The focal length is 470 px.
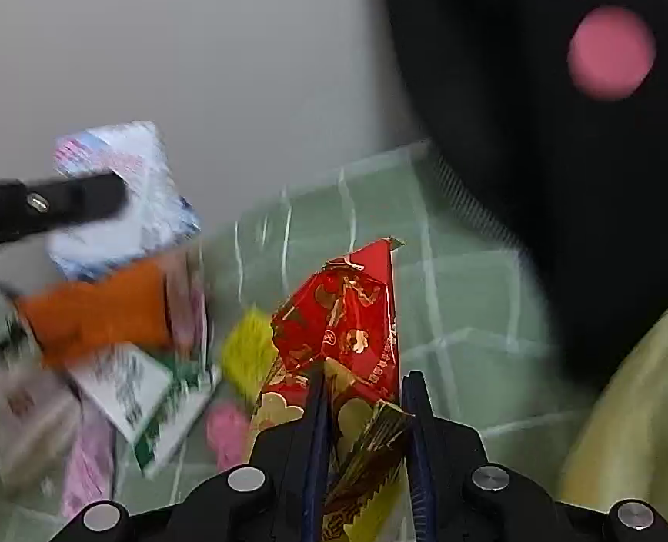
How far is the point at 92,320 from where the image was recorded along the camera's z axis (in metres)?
0.294

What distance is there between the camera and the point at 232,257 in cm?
34.8

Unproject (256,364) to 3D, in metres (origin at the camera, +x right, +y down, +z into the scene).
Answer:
(-0.048, 0.057, 0.290)

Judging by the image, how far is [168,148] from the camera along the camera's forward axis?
12.97 inches

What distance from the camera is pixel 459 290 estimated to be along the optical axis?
0.243m

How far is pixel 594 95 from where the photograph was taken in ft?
0.574

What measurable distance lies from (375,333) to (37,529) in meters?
0.308

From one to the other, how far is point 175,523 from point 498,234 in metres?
0.229

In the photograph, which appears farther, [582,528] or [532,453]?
[532,453]

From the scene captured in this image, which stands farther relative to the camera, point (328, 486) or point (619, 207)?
point (619, 207)

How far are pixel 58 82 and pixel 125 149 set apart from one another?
0.609 ft

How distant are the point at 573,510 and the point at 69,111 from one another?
0.378m

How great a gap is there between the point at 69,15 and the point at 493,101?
0.284 meters

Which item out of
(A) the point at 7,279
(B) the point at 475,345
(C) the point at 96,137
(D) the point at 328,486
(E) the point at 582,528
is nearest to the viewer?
(E) the point at 582,528

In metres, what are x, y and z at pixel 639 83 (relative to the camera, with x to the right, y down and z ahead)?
(0.130, -0.082, 0.163)

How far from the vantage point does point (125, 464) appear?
284 mm

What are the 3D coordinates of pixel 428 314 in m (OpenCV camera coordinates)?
(0.048, 0.023, 0.242)

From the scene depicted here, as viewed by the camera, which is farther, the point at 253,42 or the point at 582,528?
the point at 253,42

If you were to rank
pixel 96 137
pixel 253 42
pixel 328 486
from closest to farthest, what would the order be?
1. pixel 328 486
2. pixel 96 137
3. pixel 253 42

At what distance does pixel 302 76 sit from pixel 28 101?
220 millimetres

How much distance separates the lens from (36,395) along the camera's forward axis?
1.049 ft

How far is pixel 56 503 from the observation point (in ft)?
0.881

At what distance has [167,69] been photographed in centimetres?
29.0
